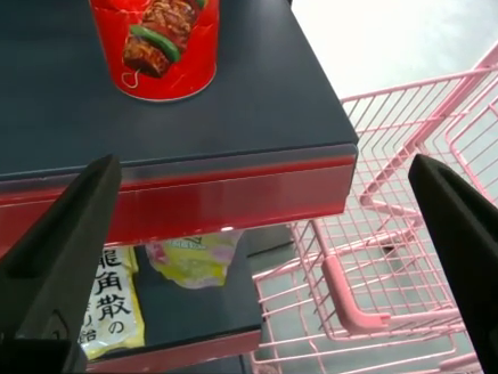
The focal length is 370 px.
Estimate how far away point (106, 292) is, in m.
0.55
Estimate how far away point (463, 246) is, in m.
0.09
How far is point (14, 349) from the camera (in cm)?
6.2
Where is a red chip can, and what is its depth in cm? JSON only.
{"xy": [156, 9], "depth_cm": 18.4}
